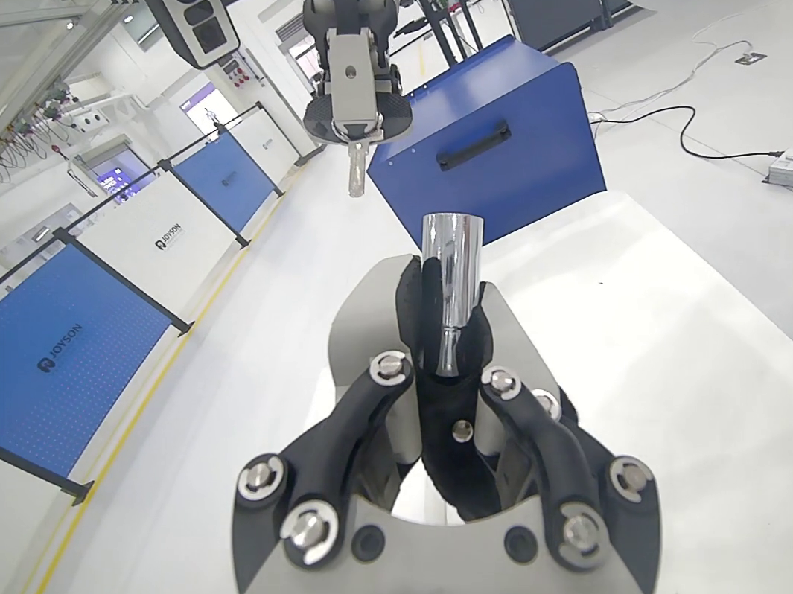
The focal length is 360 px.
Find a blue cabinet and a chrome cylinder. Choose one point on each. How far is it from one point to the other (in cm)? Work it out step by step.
Blue cabinet: at (500, 139), depth ~ 62.7 cm
Chrome cylinder: at (452, 258), depth ~ 10.8 cm
Offset across the image ~ 27.6 cm
Depth offset = 62.7 - 10.8 = 51.9 cm
Total distance = sqrt(offset across the image**2 + depth offset**2) = sqrt(27.6**2 + 51.9**2) = 58.8 cm
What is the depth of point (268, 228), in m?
4.34
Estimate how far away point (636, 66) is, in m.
2.54
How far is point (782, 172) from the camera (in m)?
1.18
